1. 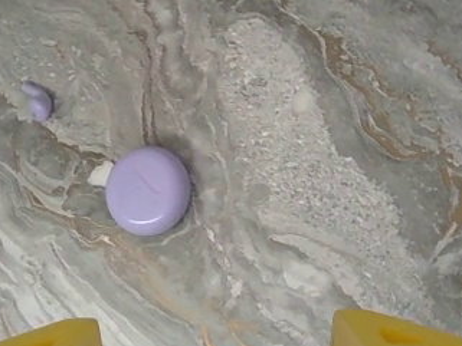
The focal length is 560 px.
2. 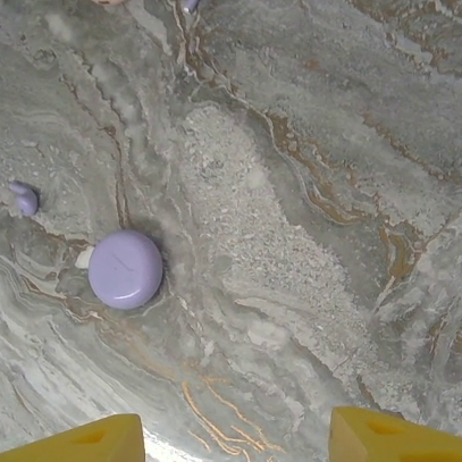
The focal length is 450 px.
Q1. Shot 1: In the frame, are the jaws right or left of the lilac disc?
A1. right

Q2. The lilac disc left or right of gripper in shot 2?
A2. left

